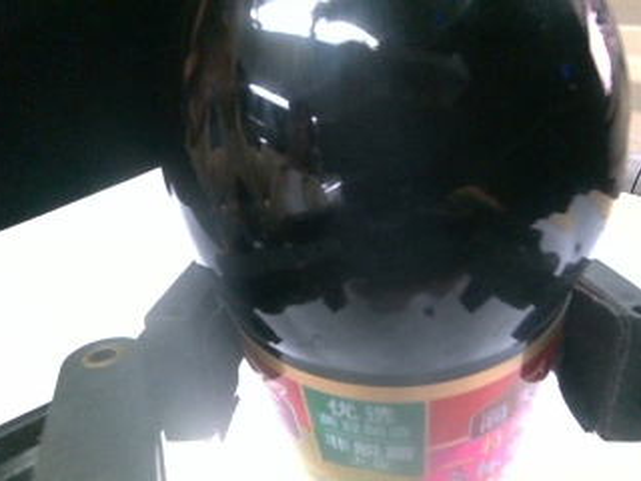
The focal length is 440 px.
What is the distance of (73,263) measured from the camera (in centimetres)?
34.3

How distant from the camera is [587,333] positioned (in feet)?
0.241

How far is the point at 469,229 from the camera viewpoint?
0.045 m

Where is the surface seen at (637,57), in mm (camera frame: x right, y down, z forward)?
(831, -480, 1080)

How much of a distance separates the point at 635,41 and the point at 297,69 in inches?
55.50

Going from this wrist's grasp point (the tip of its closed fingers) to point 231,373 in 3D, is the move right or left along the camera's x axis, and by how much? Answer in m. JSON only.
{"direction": "left", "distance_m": 0.032}

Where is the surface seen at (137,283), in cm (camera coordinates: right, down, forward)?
(-12.6, 3.0, 31.0)

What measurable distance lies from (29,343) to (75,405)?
26.7 centimetres

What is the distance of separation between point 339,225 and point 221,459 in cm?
18.1

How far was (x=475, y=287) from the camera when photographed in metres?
0.049

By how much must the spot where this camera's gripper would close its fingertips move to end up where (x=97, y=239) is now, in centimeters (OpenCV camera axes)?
(-19.9, -0.7, 25.8)

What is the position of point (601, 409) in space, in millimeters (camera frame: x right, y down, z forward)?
(47, 29, 70)

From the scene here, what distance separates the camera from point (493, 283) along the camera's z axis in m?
0.049

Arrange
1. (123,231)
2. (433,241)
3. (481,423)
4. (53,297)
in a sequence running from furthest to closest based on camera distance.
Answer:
(123,231), (53,297), (481,423), (433,241)

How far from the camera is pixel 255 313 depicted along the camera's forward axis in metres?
0.060

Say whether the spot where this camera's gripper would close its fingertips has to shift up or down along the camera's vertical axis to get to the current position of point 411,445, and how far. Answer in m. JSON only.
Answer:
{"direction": "down", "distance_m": 0.026}

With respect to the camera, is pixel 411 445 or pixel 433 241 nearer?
pixel 433 241

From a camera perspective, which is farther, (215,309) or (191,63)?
(215,309)

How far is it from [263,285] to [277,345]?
0.038 feet

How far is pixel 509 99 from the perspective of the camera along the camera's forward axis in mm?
41

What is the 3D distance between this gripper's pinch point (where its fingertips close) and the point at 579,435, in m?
0.135

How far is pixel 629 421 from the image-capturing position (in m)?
0.068

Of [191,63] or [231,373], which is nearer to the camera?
[191,63]

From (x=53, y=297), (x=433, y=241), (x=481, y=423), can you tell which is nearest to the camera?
(x=433, y=241)

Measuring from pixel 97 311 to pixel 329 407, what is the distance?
0.882 ft

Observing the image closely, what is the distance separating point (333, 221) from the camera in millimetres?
46
